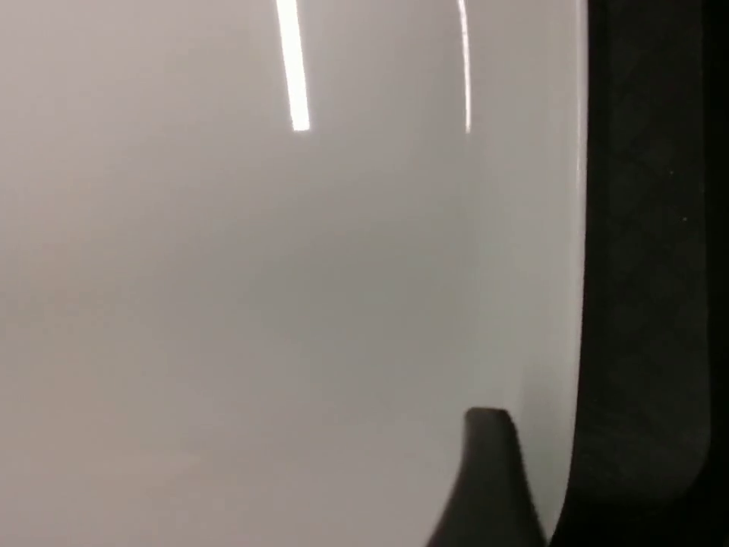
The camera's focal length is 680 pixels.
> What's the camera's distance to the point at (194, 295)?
6.9 inches.
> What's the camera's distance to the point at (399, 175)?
6.2 inches.
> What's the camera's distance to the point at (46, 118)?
6.9 inches.
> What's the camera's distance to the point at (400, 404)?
6.6 inches.
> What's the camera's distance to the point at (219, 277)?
6.8 inches.
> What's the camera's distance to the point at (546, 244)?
6.0 inches.
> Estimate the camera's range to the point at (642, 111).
5.8 inches.
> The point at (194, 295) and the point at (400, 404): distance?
2.3 inches.
